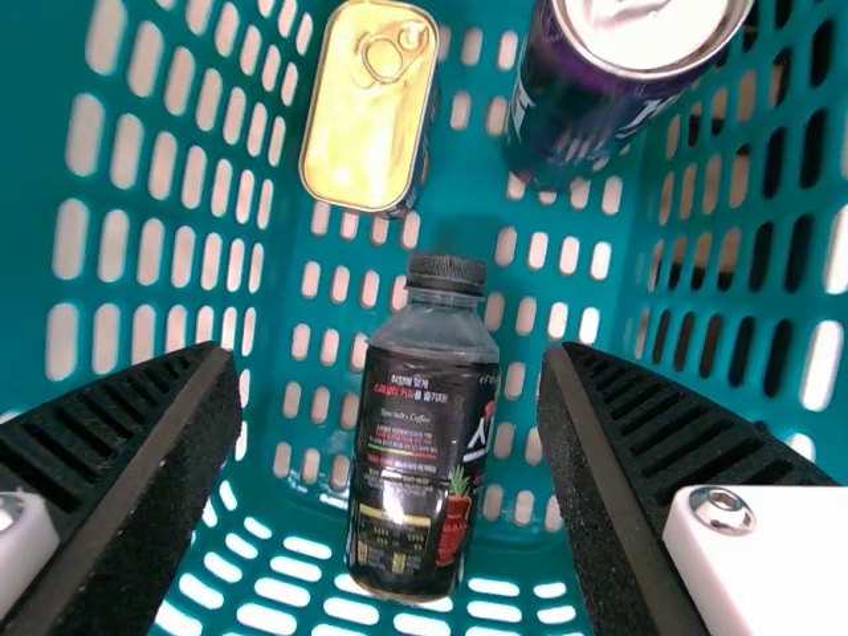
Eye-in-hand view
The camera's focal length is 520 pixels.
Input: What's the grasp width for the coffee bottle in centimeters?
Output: 6.1
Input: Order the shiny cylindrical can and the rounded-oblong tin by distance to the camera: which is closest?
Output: shiny cylindrical can
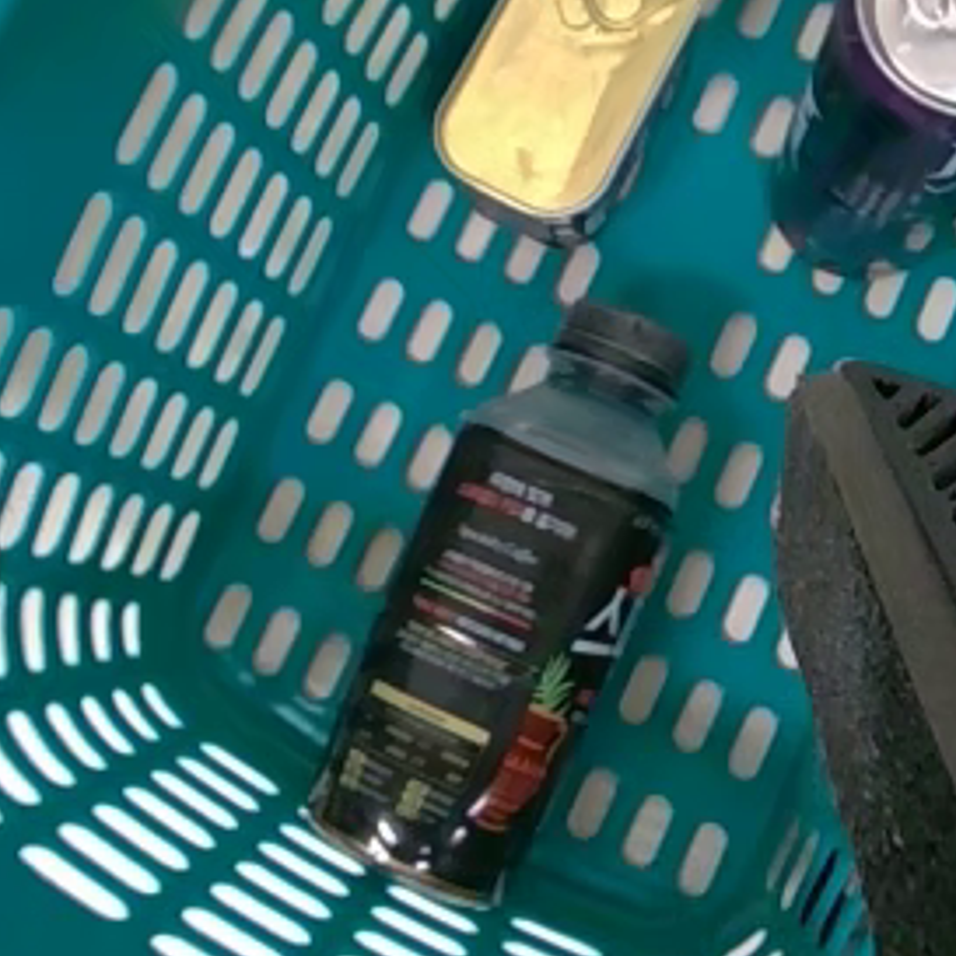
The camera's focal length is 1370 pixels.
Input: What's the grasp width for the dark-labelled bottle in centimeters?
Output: 6.1
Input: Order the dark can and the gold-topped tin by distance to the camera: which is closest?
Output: dark can
